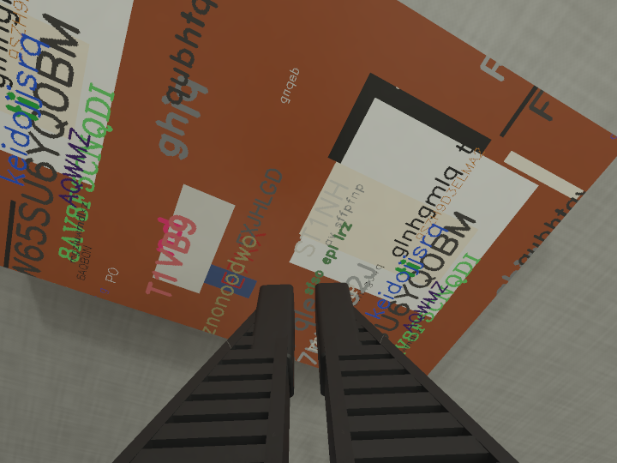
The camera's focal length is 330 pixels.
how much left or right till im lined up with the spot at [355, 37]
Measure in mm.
right 18 mm
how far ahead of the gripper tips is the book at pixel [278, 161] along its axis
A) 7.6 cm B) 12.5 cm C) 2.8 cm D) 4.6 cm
D) 4.6 cm
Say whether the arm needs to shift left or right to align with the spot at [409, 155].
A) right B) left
A) right
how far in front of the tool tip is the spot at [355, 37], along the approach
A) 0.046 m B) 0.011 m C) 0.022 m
A) 0.046 m
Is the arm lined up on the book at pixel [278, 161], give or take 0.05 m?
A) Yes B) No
A) Yes
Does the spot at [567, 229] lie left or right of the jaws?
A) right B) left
A) right
